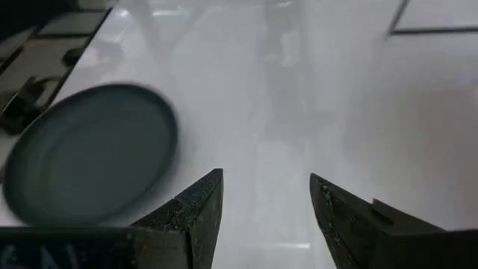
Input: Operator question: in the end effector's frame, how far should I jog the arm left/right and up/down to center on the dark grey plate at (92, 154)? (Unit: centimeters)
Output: To line the gripper up with the dark grey plate at (92, 154) in its own frame, it should move 19.0 centimetres left and 6.8 centimetres down.
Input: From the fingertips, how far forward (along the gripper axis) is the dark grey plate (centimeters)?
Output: Ignoring sideways offset, the dark grey plate is ahead of the fingertips along the gripper's axis by 16.8 centimetres.
